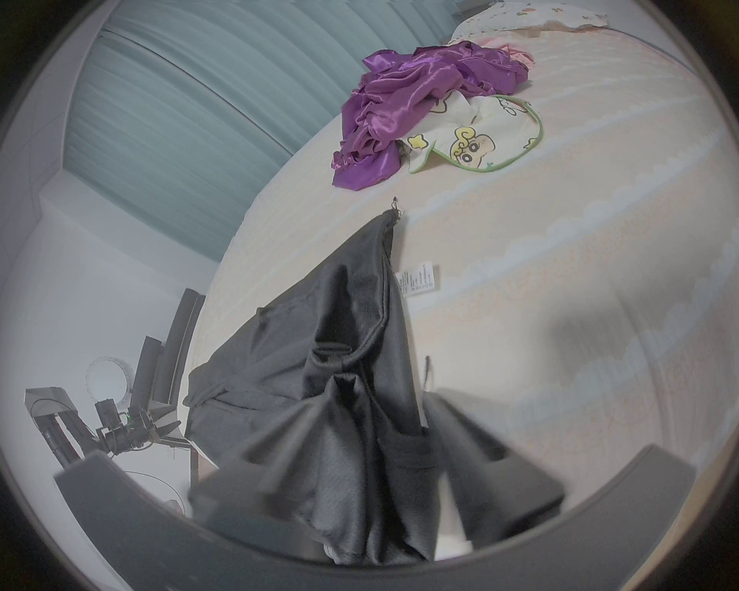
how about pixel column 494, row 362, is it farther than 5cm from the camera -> yes
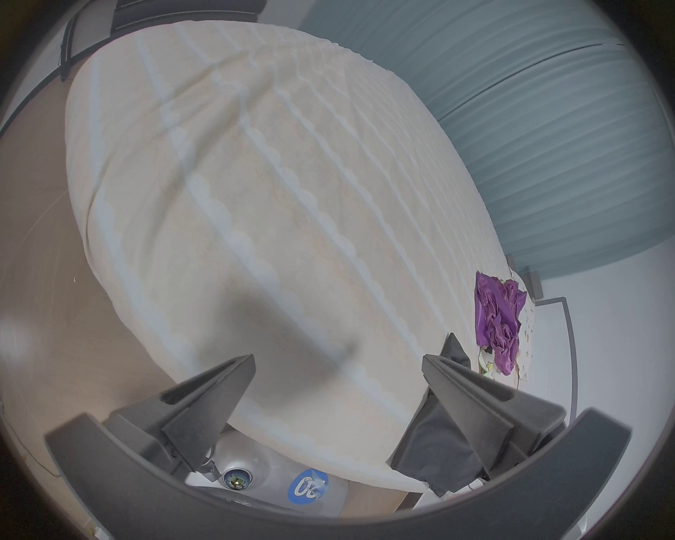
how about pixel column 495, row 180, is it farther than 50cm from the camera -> yes
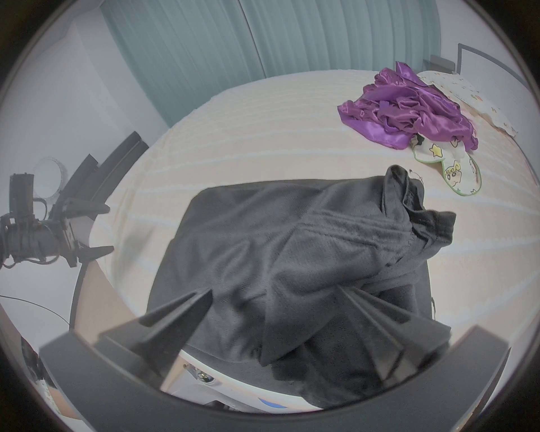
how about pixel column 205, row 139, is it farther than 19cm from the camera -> yes
